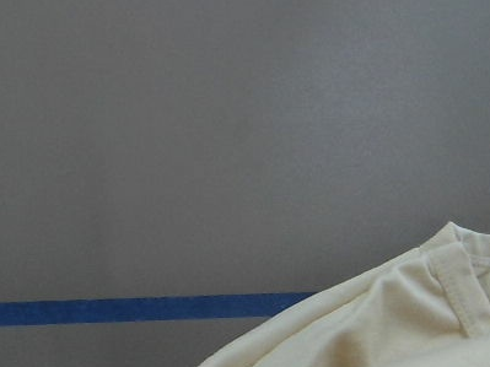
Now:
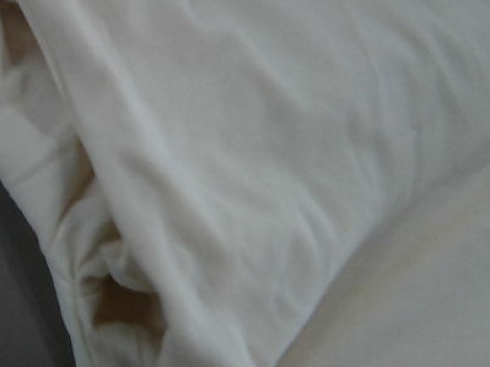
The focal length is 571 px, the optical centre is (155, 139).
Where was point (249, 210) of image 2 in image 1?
out of view
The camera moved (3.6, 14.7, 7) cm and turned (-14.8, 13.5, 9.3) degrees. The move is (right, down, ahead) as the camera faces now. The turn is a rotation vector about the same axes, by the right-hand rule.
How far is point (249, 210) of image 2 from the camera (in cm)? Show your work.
Match in image 1: out of view, so can't triangulate
Depth ≈ 17.7 cm
